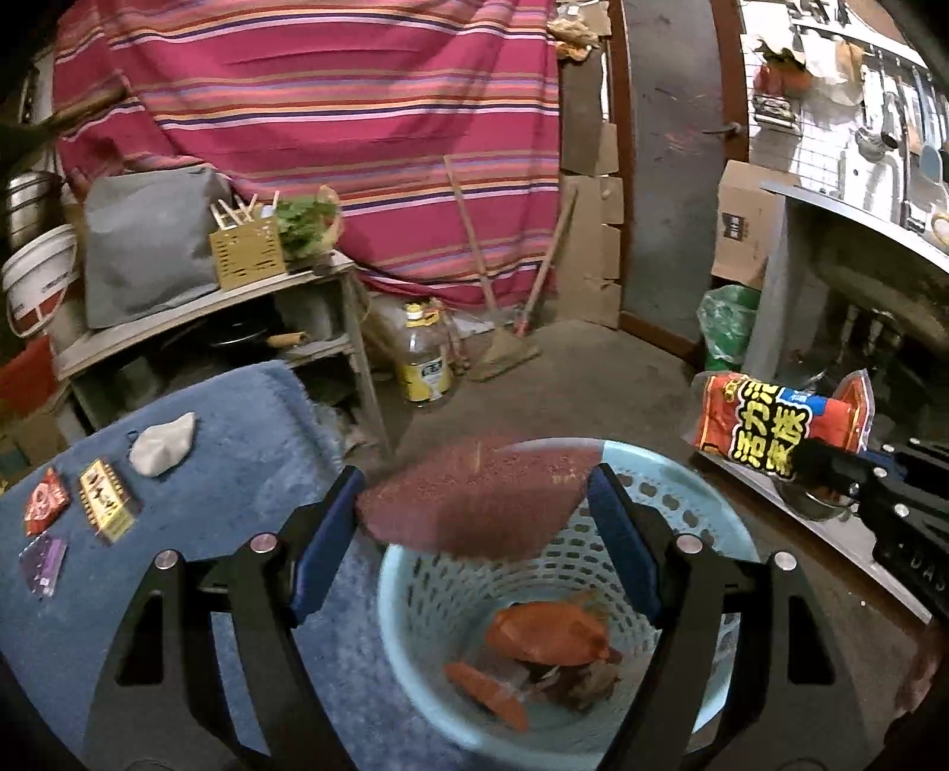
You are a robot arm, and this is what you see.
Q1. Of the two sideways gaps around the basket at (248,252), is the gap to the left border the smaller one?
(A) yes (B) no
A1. A

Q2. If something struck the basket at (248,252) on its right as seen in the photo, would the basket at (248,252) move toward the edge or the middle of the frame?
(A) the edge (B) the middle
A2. A

